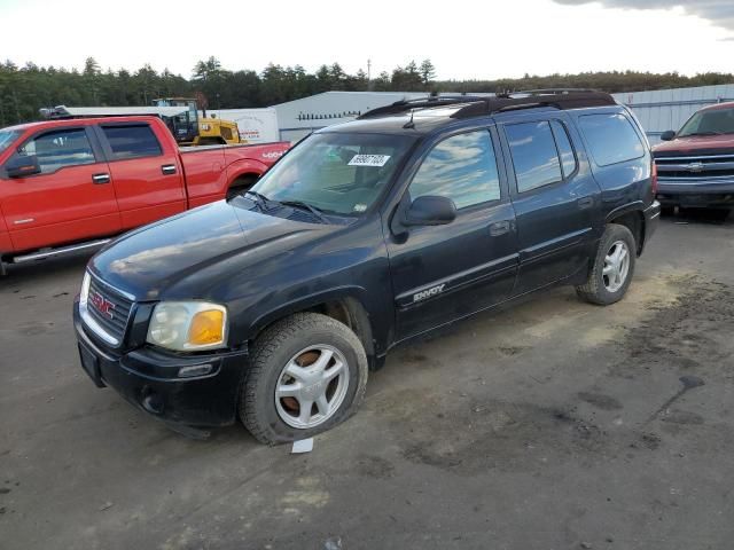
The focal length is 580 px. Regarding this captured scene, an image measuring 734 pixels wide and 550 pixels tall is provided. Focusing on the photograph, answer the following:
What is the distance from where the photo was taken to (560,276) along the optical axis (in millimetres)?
4719

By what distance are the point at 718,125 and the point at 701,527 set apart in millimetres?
8807

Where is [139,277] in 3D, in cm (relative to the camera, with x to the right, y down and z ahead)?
(-123, 2, 314)

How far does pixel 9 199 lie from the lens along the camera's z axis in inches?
258

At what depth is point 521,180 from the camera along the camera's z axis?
4219 mm

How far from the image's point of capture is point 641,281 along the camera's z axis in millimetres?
6070

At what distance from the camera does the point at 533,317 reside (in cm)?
513

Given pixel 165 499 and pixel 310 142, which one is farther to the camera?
pixel 310 142

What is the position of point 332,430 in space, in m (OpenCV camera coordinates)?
(-0.21, 0.92, 3.44)

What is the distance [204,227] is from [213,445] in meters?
1.38

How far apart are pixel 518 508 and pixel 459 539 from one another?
0.36 meters

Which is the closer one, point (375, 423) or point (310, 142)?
point (375, 423)

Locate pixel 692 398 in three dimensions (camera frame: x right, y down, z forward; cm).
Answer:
(205, 78, 366)

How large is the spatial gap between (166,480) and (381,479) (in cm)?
113

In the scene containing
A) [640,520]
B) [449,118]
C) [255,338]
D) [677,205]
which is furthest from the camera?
[677,205]

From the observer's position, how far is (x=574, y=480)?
2902 millimetres

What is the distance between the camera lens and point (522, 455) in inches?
123

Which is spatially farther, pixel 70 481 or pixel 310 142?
pixel 310 142

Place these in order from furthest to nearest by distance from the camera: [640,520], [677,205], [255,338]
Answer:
1. [677,205]
2. [255,338]
3. [640,520]

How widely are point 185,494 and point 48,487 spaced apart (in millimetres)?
756

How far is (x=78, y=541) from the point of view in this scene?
2643mm

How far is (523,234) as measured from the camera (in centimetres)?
420

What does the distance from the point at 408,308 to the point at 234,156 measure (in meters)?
5.47
